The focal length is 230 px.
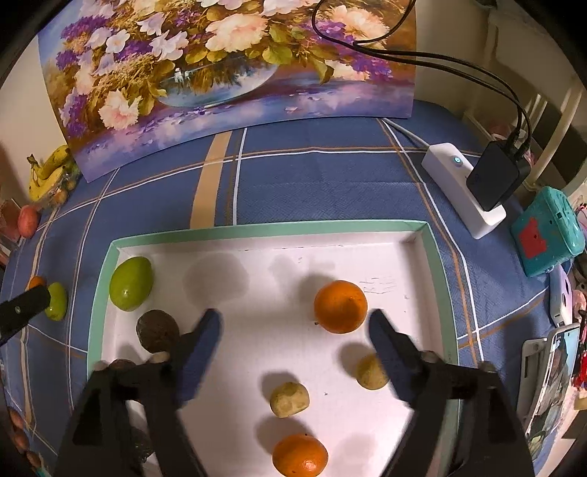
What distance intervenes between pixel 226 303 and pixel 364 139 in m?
0.242

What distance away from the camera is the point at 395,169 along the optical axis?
222 millimetres

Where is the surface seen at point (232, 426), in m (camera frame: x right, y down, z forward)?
(-0.044, 0.128, 0.125)

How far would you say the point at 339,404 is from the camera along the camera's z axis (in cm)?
12.9

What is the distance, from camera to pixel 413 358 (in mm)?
65

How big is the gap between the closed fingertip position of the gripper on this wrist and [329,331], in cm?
3.0

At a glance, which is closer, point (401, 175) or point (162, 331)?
point (162, 331)

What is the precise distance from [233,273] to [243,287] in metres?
0.016

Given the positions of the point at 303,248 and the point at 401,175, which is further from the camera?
the point at 401,175

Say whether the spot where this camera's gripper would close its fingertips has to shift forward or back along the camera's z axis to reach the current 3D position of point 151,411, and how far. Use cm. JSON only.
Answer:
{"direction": "back", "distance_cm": 8.5}

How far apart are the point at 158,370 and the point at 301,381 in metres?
0.105

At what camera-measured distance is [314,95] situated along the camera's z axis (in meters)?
0.246

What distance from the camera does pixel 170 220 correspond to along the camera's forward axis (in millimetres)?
206

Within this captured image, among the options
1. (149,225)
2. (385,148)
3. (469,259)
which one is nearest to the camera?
(469,259)

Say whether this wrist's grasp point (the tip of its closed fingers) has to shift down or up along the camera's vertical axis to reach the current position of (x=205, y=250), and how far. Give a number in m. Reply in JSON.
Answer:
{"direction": "up", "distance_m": 0.038}

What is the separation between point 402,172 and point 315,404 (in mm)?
240

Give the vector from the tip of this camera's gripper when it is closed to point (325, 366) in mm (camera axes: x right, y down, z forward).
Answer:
(22, 43, 13)

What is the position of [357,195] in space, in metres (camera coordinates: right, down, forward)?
(0.062, -0.055, 0.207)

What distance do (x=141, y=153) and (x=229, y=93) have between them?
0.563 feet

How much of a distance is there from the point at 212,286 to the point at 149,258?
0.262 feet

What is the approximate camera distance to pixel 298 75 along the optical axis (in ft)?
0.729

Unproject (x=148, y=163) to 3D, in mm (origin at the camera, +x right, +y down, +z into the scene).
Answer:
(-216, -132, 269)

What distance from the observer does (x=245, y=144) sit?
0.255m

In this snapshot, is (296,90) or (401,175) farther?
(296,90)

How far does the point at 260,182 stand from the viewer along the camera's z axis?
21.8 cm

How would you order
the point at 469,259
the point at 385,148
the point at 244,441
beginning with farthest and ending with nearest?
1. the point at 385,148
2. the point at 469,259
3. the point at 244,441

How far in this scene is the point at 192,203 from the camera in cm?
21.2
